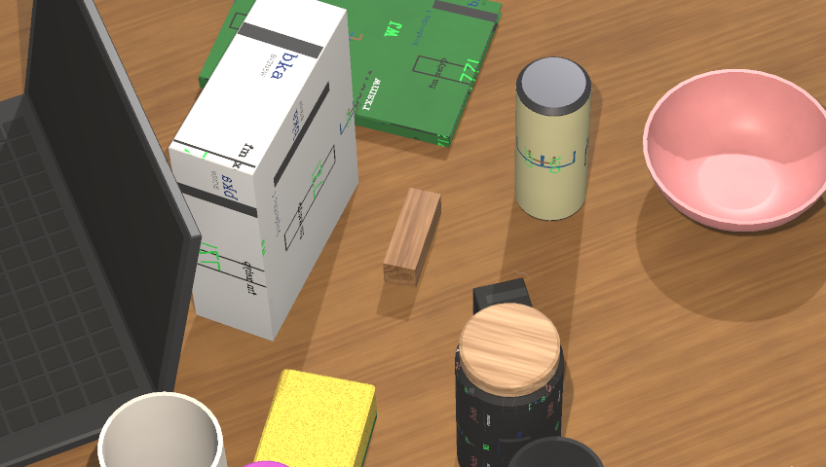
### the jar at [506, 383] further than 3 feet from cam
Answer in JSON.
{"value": true}

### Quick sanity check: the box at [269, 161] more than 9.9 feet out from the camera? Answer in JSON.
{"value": false}

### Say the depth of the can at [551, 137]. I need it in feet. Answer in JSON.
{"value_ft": 6}

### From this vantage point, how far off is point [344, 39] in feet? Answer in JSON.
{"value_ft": 6}

